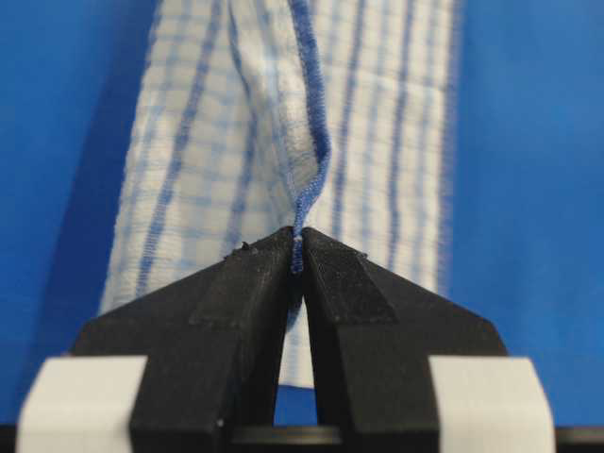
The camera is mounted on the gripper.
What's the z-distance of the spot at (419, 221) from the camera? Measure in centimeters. About 28.4 centimeters.
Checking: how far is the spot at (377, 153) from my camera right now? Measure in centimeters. About 28.8 centimeters.
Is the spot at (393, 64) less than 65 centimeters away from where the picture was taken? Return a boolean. True
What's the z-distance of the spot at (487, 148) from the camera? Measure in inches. About 12.3 inches.
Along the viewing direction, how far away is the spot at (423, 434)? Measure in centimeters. About 6.7 centimeters.
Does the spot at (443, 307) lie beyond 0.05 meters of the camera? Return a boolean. True
